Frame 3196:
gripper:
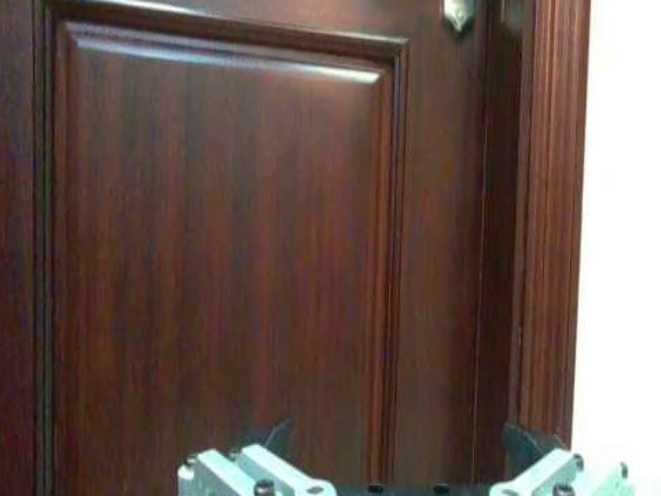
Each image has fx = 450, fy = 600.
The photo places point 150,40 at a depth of 57.3 cm.
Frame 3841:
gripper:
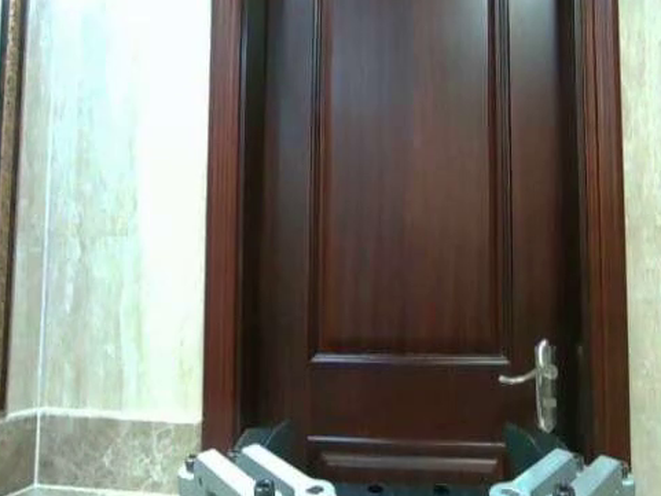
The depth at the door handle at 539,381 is 85.6 cm.
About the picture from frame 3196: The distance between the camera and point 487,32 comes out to 59.8 cm.
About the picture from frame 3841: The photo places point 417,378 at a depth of 92.7 cm.
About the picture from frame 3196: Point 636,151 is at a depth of 52.2 cm.
